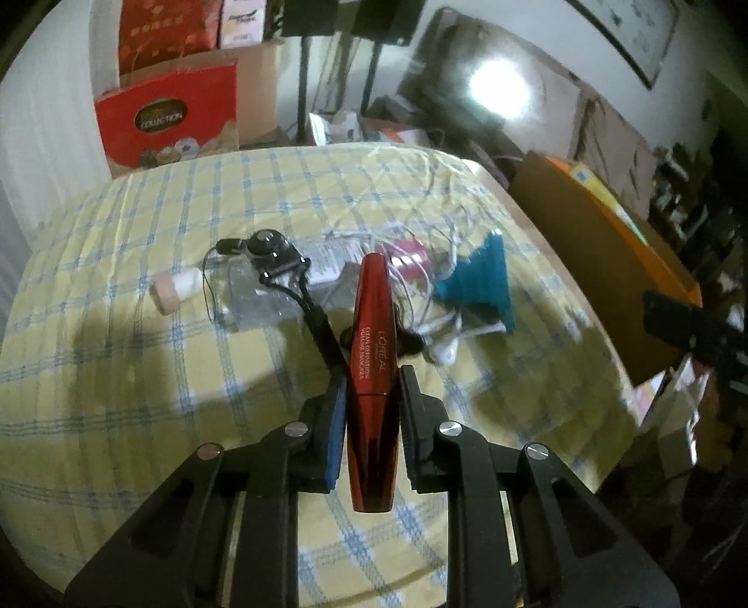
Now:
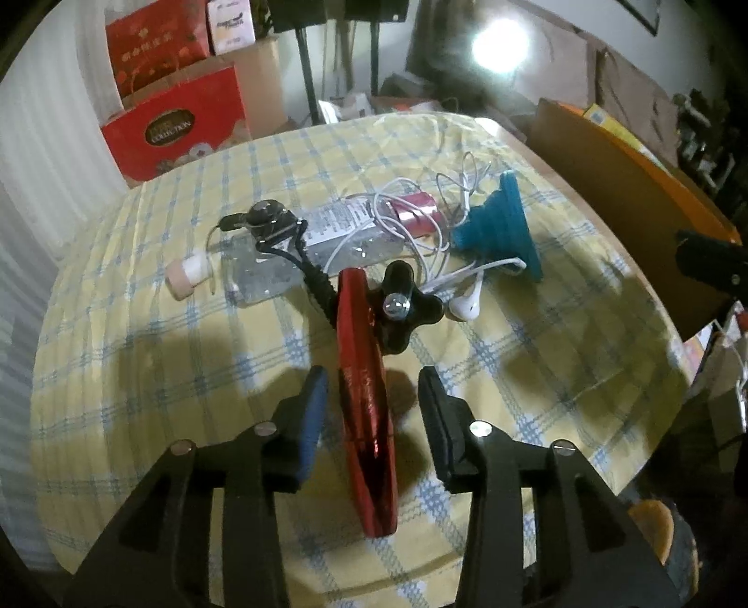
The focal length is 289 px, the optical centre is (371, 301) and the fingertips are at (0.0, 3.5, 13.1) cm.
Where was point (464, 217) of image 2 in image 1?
[451, 270]
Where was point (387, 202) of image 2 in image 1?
[382, 245]
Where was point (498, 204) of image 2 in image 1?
[482, 259]
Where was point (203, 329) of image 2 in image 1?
[189, 349]
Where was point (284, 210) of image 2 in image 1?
[286, 243]
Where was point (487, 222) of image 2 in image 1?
[471, 275]
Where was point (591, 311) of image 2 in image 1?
[552, 363]
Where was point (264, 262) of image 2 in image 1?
[264, 294]
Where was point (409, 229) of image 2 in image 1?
[400, 273]
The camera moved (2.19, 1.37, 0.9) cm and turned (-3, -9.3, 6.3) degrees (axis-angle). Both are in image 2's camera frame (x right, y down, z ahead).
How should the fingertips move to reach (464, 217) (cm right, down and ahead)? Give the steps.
Match in image 1: (451, 270)
Lens distortion: too large to triangulate
Depth ≈ 16.2 cm
Right of the camera ≈ 5.6 cm
Down from the camera ≈ -5.0 cm
From the fingertips = (right, down, depth) - fingertips = (5.6, -5.0, 16.2) - (0.0, 3.5, 13.1) = (5.6, -8.5, 3.1) cm
Would the fingertips close on that exact spot? no
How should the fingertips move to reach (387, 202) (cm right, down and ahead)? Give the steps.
Match in image 1: (382, 245)
Lens distortion: small
Without the rotation = (382, 245) rotated by (3, 9.3, -6.3) degrees = (423, 224)
Parallax in x = 423 - 387 = 36 px
Pixels from centre = 423 - 371 = 52 px
Depth = (focal length * move right - pixels from centre * move ahead) / parallax = (289 * 2.19 - 52 * 0.9) / 36 = (632.91 - 46.8) / 36 = 586.11 / 36 = 16.3 cm
Right of the camera ≈ 0.9 cm
Down from the camera ≈ -5.8 cm
From the fingertips = (right, down, depth) - fingertips = (0.9, -5.8, 16.3) - (0.0, 3.5, 13.1) = (0.9, -9.3, 3.2) cm
Would the fingertips close on that exact spot? no
